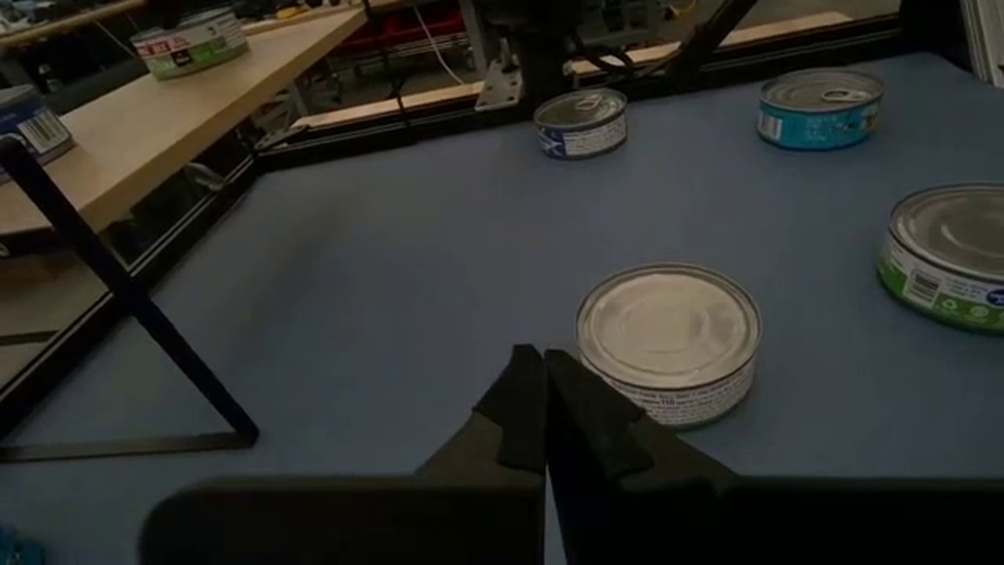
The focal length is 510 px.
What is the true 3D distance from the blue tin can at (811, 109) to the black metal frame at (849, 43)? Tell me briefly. Close to 198 millimetres.
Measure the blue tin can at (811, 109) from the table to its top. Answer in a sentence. I'd say 33 millimetres.
